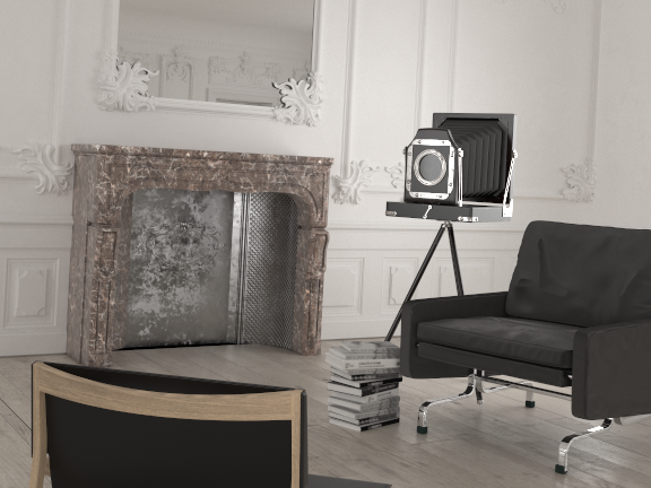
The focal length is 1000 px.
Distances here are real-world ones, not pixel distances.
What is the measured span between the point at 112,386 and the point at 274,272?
467 cm

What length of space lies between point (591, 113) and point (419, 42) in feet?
5.78

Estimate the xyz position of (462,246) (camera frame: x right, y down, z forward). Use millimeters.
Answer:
(1016, 19, 7387)

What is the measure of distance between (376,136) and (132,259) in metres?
1.90

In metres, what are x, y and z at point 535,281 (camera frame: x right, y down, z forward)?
(1.03, 0.18, 4.92)

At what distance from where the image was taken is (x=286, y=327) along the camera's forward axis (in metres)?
6.49

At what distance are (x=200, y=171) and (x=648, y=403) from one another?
9.25ft

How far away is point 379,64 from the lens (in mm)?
6912

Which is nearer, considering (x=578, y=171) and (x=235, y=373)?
(x=235, y=373)

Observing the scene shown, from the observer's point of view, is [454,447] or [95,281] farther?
[95,281]

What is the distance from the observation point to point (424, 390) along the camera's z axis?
5473mm

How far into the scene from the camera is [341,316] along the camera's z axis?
22.8ft

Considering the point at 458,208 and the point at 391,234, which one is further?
the point at 391,234

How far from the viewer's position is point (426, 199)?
17.0 feet

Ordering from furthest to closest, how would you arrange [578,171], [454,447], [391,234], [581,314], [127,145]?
[578,171] → [391,234] → [127,145] → [581,314] → [454,447]

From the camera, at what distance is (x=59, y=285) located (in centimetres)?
594

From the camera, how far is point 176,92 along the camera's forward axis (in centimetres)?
620

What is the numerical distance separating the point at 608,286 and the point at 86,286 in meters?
2.86

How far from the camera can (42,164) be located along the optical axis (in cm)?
580

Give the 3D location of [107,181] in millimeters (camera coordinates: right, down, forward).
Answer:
(-1205, -350, 5559)

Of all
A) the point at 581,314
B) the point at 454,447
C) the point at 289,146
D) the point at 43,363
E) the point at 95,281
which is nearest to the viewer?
the point at 43,363

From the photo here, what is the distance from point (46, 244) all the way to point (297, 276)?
1.54 meters

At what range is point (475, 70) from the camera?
7.33 m
